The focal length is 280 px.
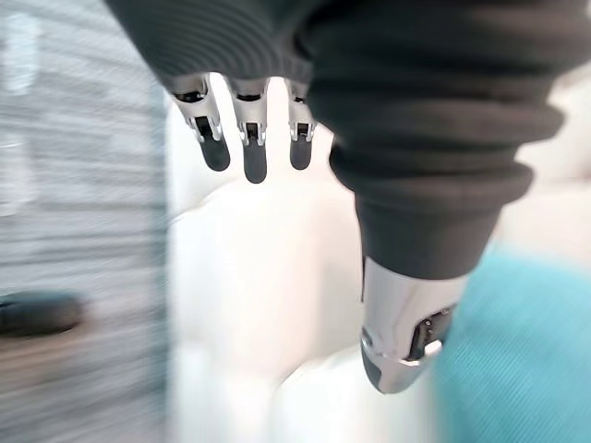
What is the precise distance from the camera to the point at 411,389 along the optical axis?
22.7 cm

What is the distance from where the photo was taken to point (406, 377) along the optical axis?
8.2 centimetres

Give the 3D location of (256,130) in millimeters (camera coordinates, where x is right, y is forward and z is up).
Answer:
(-25, 150, 53)

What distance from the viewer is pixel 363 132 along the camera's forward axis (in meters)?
0.053

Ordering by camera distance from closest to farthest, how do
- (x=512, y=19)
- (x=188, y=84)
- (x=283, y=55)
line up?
(x=512, y=19), (x=283, y=55), (x=188, y=84)

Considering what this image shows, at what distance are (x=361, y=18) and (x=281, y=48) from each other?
21mm

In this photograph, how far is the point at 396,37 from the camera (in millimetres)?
43

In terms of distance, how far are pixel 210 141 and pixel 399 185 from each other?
12.8 centimetres

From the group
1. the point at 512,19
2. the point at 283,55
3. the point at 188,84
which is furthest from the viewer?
the point at 188,84

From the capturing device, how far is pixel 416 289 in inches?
2.49

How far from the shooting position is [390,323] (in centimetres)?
7.1

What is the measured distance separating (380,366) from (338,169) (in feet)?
0.194

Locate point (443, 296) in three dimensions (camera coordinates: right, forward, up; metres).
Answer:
(0.032, 0.064, -0.015)

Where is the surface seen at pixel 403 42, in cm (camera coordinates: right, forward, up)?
(1.5, 4.3, 2.9)

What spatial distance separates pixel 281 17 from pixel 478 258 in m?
0.063

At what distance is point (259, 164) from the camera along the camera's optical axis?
0.170m

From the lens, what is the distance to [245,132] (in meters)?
0.152

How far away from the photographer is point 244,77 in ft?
0.241

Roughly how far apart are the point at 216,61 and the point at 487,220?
0.071m

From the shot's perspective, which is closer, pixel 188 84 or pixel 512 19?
pixel 512 19

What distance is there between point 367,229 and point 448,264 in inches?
0.73

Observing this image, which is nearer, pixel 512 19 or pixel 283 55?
pixel 512 19

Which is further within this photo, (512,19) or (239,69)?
(239,69)
